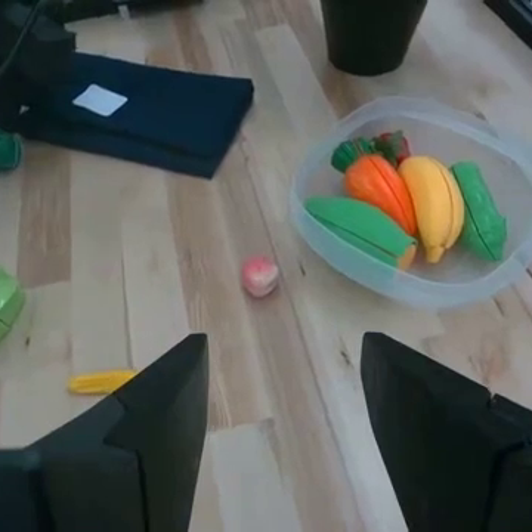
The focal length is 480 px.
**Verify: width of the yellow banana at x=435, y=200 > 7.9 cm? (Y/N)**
N

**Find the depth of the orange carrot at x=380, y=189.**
Its depth is about 36.0 cm.

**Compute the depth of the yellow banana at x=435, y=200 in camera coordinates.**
34.8 cm, roughly.

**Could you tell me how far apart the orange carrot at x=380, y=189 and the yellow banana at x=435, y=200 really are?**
It's about 3.9 cm.

